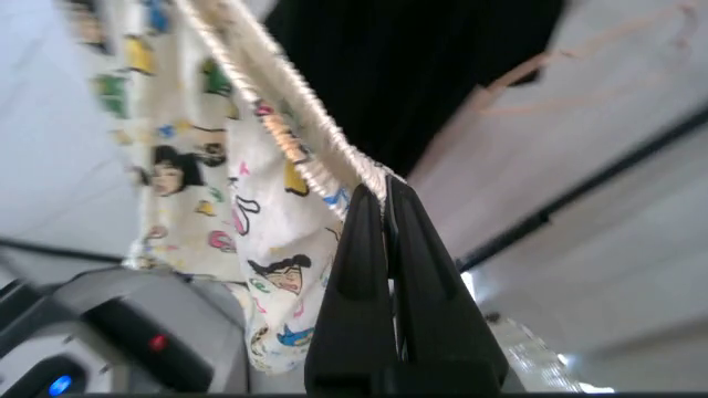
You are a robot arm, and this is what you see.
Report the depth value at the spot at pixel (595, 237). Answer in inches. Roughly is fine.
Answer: Depth: 34 in.
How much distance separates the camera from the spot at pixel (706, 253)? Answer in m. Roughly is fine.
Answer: 0.73 m from the camera.
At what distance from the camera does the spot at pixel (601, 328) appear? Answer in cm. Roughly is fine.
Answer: It's 98 cm away.
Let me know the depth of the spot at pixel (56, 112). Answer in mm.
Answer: It's roughly 1114 mm from the lens.
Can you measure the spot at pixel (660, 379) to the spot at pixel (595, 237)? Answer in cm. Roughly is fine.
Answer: I get 53 cm.
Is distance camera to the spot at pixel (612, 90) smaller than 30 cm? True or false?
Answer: False.
